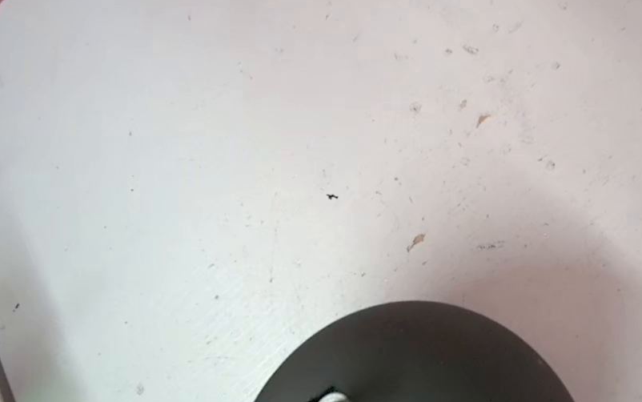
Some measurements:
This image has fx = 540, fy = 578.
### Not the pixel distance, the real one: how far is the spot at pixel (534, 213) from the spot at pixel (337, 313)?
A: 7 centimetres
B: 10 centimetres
B

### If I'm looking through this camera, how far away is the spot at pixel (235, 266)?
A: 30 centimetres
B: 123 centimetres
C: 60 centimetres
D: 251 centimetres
A

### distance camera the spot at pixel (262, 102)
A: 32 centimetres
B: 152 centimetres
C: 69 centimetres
A

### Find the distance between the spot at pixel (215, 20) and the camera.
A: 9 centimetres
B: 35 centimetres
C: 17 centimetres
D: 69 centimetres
B

